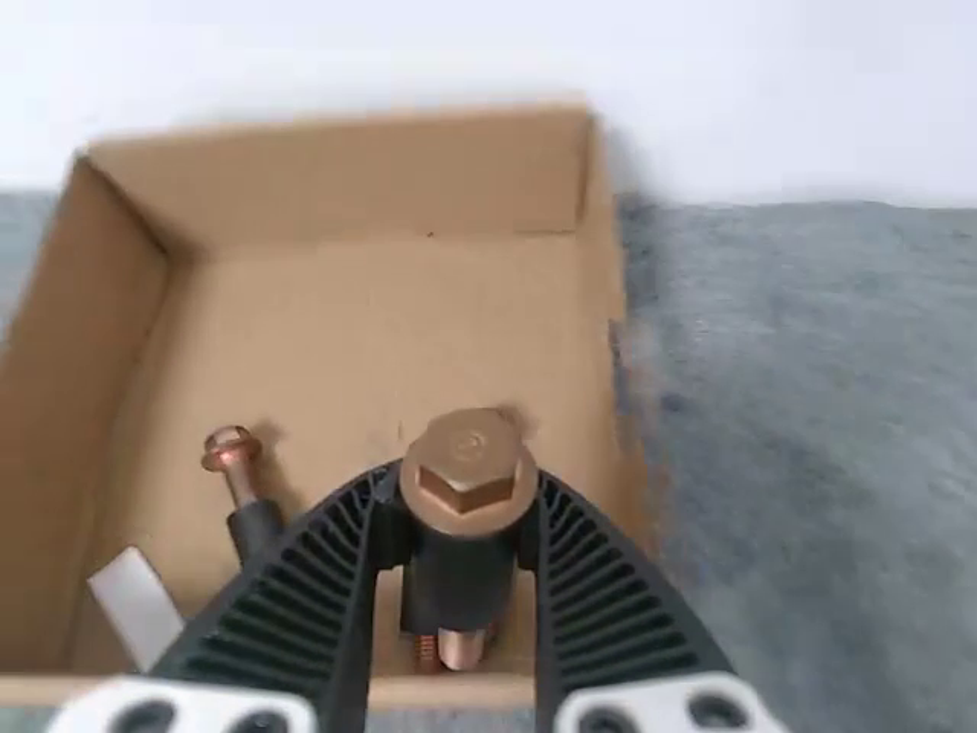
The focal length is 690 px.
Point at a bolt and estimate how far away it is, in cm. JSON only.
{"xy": [232, 446], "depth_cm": 25.4}
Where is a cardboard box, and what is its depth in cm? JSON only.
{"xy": [327, 286], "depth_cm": 31.2}
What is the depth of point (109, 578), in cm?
24.7
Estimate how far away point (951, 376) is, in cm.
27.2
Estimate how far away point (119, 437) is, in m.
0.266
